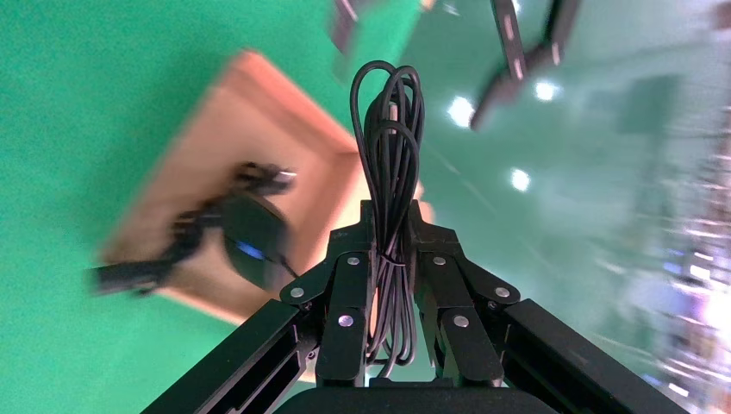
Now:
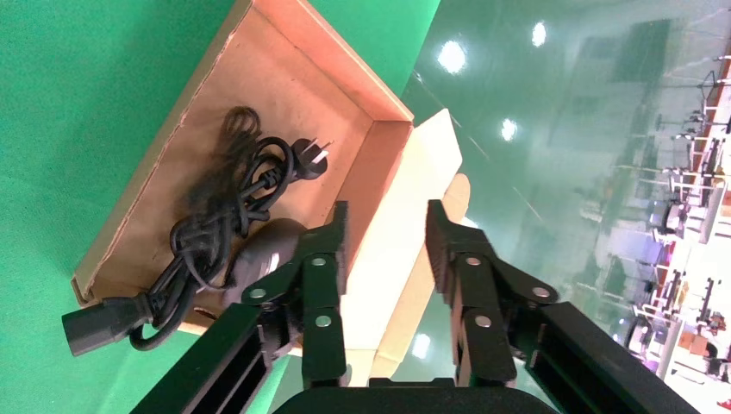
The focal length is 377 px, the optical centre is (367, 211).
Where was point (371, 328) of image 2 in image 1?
hidden
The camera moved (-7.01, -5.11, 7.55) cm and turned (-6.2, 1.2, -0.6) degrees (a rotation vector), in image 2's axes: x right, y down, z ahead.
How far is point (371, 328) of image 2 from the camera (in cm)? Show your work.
In image 1: hidden, so can't triangulate
Estimated depth ≈ 45.8 cm
